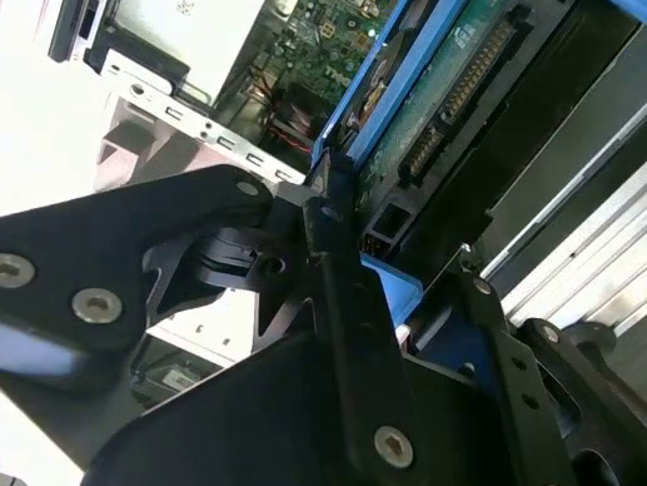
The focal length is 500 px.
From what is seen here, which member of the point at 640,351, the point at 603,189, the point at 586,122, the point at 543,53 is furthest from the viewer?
the point at 640,351

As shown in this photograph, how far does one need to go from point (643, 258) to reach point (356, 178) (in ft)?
1.780

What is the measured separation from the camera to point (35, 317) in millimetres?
66

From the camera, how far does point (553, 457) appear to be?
7.9 centimetres

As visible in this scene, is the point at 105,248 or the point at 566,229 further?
the point at 566,229

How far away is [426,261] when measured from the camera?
0.427 ft

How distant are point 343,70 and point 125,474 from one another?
0.438m

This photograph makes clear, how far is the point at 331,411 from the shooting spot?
71mm

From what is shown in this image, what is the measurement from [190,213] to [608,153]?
0.307 meters

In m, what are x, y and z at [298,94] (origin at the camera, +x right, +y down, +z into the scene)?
(-0.020, -0.121, 0.403)

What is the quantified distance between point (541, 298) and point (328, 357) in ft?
1.924

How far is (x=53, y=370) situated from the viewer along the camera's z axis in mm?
67

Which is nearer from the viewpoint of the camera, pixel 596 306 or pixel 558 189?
pixel 558 189

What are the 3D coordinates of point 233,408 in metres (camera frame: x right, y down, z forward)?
(-0.012, 0.023, 0.070)

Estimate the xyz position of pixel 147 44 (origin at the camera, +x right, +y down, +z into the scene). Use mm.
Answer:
(-113, -127, 318)

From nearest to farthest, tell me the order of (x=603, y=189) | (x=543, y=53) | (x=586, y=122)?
1. (x=543, y=53)
2. (x=603, y=189)
3. (x=586, y=122)

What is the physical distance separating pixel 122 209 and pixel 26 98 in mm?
524

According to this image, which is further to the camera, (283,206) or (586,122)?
(586,122)

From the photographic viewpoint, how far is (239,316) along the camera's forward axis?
2.166ft

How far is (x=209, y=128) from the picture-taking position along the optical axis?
0.332m

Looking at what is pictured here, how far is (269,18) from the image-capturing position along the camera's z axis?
16.72 inches

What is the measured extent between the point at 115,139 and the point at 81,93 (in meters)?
0.069

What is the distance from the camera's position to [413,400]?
7.6cm
